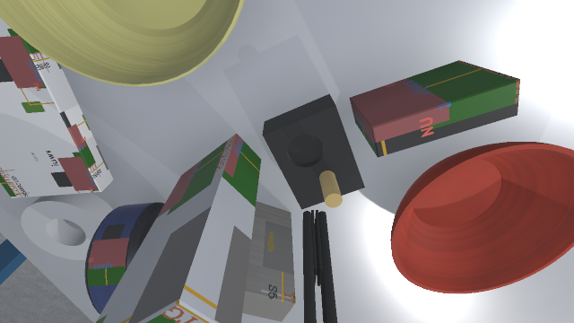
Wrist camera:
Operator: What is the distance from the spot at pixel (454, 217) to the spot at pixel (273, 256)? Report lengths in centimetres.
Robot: 18 cm
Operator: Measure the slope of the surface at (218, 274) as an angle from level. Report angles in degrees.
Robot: 90 degrees
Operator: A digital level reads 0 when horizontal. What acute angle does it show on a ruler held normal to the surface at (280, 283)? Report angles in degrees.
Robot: 0 degrees
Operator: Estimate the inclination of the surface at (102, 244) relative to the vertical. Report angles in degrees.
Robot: 29 degrees
